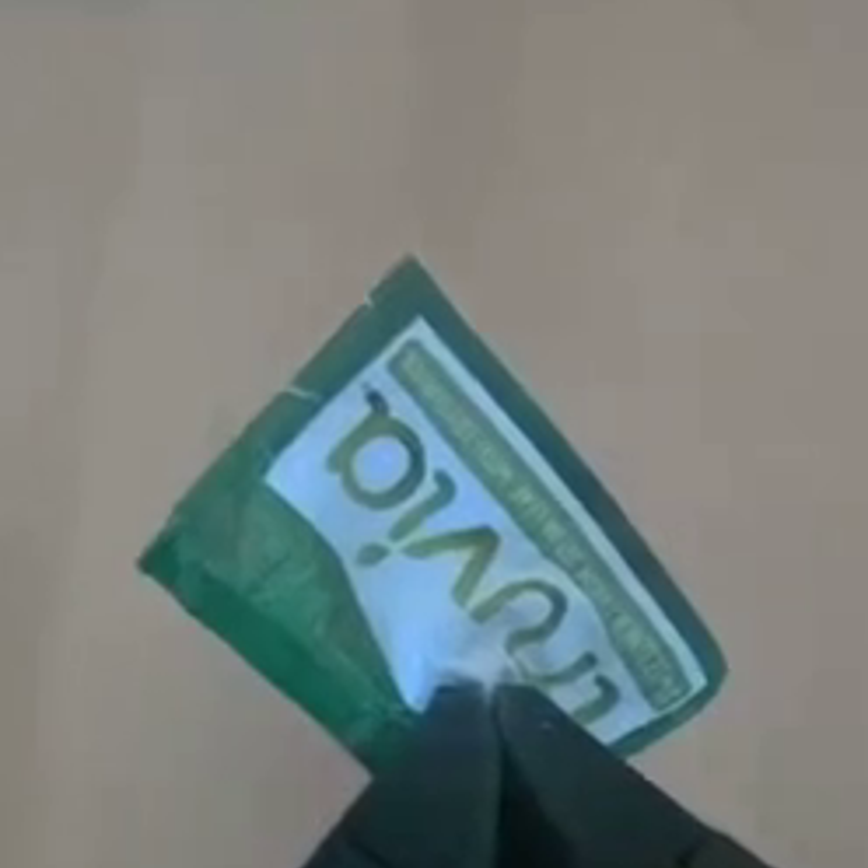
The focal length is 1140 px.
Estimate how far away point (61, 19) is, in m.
0.191
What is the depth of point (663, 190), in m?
0.181
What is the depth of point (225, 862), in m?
0.161
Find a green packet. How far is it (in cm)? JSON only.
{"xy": [400, 547], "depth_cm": 11.1}
